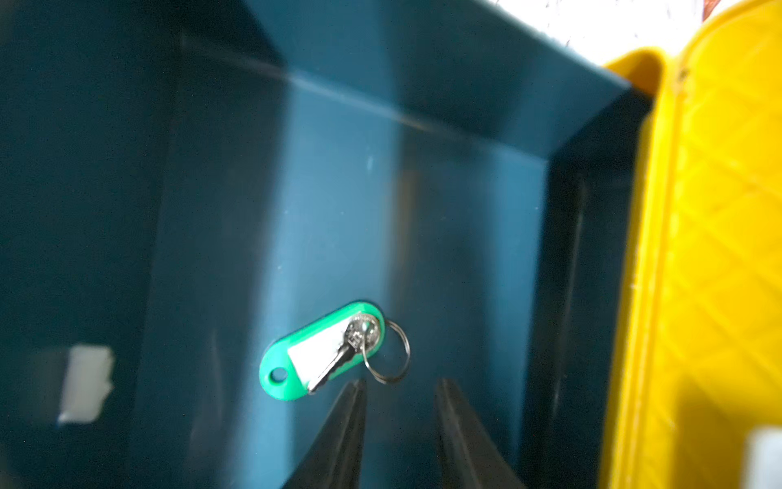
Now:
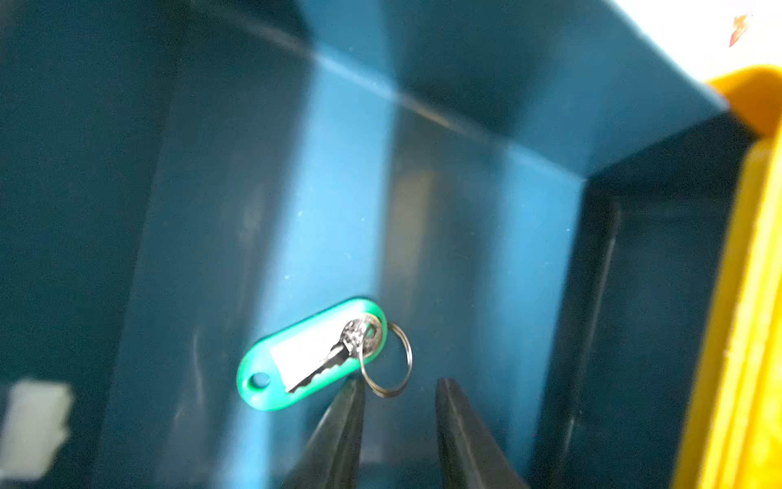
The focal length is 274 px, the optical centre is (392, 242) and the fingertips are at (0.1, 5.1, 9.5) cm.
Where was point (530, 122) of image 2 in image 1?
[494, 119]
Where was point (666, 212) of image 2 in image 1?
[619, 184]
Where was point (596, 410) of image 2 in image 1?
[577, 384]
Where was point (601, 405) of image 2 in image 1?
[582, 379]
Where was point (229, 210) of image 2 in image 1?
[229, 223]
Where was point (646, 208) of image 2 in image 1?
[604, 182]
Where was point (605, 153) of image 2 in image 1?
[556, 137]
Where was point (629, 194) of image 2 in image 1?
[589, 170]
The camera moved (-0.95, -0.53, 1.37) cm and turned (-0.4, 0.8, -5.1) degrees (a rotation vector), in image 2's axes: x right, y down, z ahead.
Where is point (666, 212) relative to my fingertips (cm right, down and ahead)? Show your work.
Same point in image 1: (619, 184)
Lens distortion: small
Without the rotation = (619, 184) rotated by (0.4, -0.8, 5.1) degrees = (617, 203)
Disparity in x = 617 - 666 = -49 px
Pixels from centre = 617 - 392 = 225 px
Depth = (focal length · move right - pixels from centre · move ahead) / disparity = (274 · (-0.95) - 225 · 1.37) / (-49) = (-260.3 - 308.25) / (-49) = -568.55 / (-49) = 11.6 cm
Right of the camera = (x - centre x) · depth / focal length = (666 - 392) · 11.6 / 274 = 11.6 cm
Down from the camera = (y - centre y) · depth / focal length = (212 - 242) · 11.6 / 274 = -1.3 cm
From the fingertips = (right, down, depth) - fingertips = (11.6, -1.3, 11.6) - (0.1, 5.1, 9.5) = (11.5, -6.4, 2.1) cm
Between the fingers? no
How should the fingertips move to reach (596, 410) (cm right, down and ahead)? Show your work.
Same point in image 1: (577, 384)
Lens distortion: small
Without the rotation = (577, 384) rotated by (0.4, -0.8, 5.1) degrees = (558, 396)
Disparity in x = 558 - 596 = -38 px
Pixels from centre = 558 - 392 = 166 px
Depth = (focal length · move right - pixels from centre · move ahead) / disparity = (274 · (-0.95) - 166 · 1.37) / (-38) = (-260.3 - 227.42) / (-38) = -487.72 / (-38) = 12.8 cm
Right of the camera ≈ 9.5 cm
Down from the camera ≈ 7.3 cm
From the fingertips = (right, down, depth) - fingertips = (9.5, 7.3, 12.8) - (0.1, 5.1, 9.5) = (9.4, 2.2, 3.3) cm
Between the fingers? no
